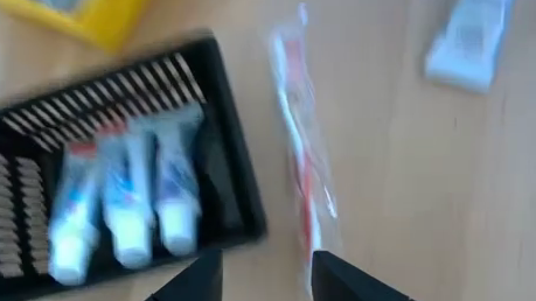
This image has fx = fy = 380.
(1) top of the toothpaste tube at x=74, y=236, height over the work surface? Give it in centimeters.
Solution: approximately 5.7 cm
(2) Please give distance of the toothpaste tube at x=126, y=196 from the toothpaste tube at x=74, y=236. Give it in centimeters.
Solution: approximately 3.3 cm
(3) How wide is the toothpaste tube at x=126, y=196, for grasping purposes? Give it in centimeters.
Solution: approximately 2.5 cm
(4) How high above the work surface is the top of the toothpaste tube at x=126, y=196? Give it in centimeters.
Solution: approximately 5.5 cm
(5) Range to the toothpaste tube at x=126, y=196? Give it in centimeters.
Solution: approximately 19.9 cm
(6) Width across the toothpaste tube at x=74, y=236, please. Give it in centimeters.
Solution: approximately 2.3 cm
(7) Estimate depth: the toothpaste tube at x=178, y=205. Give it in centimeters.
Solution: approximately 19.1 cm
